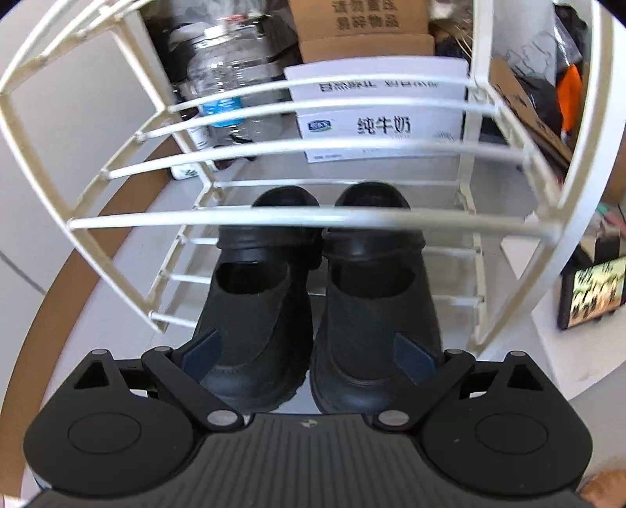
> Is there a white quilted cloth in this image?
no
> Locate the white shoe rack with one point.
column 273, row 214
> The point at column 455, row 299 vs the point at column 75, row 283: is the first one farther from the camera?
no
> what's the real distance the point at column 364, row 278 to the point at column 303, row 330
[centimeters]
6.9
> Estimate the distance that separates the cardboard box near column 364, row 27 and the point at column 89, row 123. [centimeters]
55.1
